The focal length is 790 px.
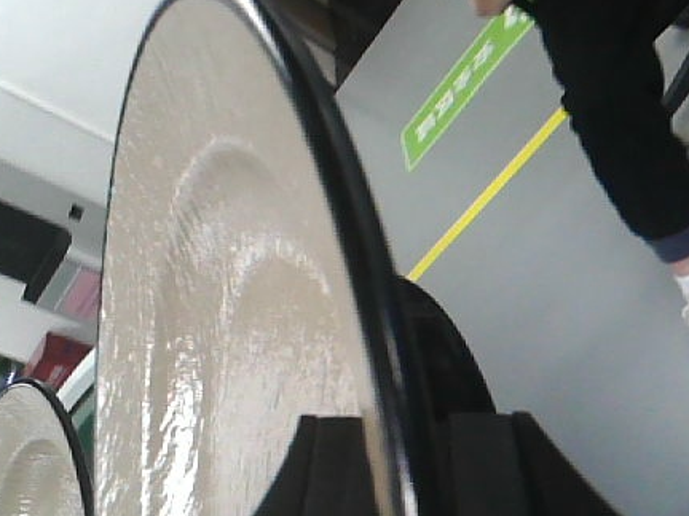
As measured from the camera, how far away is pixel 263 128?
0.17 meters

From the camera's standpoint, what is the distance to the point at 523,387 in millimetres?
1752

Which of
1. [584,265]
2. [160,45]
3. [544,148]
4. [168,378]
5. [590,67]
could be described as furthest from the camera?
[544,148]

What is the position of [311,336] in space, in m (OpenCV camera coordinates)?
(-0.007, 0.018, 0.177)

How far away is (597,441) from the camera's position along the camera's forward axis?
1483 mm

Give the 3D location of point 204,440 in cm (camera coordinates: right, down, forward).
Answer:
(-4.0, 5.3, 23.0)

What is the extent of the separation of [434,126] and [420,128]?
4.54 inches

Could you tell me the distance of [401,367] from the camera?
0.09 m

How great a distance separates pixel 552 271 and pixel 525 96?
0.72 metres

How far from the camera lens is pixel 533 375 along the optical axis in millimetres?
1733

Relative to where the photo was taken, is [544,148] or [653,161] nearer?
[653,161]

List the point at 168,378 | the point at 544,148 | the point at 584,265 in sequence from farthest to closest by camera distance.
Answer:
the point at 544,148 → the point at 584,265 → the point at 168,378

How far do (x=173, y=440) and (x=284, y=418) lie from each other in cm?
6.7

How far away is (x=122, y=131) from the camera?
0.24 m

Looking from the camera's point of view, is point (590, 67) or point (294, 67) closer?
point (294, 67)

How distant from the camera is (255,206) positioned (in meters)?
0.19

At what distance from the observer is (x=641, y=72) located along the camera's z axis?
1140 mm

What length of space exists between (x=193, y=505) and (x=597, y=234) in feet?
5.40

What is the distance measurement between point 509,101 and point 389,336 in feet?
8.00

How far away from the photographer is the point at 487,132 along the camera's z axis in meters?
2.46

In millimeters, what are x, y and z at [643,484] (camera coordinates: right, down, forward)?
(523, 400, 1349)

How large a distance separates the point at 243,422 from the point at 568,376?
152.2 centimetres

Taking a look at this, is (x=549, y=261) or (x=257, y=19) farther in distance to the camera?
(x=549, y=261)
